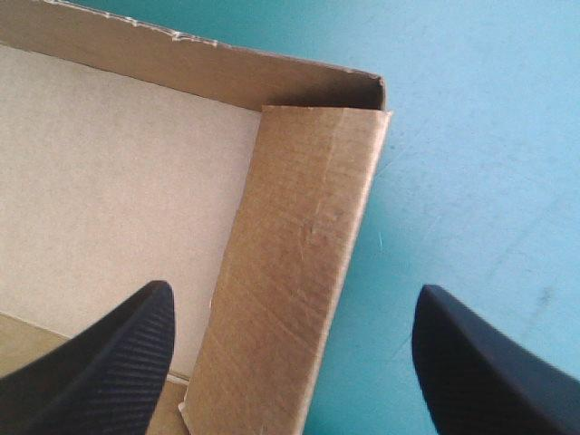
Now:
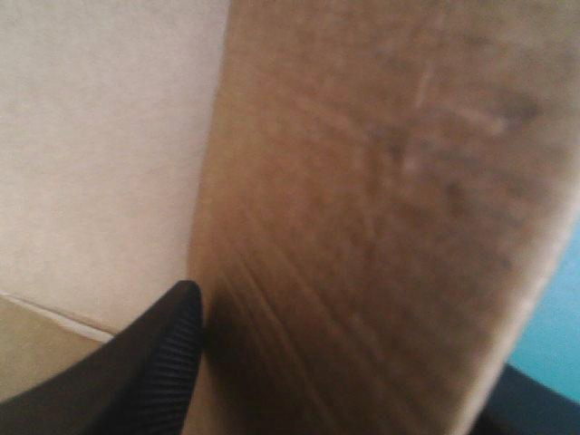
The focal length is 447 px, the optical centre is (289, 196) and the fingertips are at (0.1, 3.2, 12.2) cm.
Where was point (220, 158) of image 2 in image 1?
[237, 243]
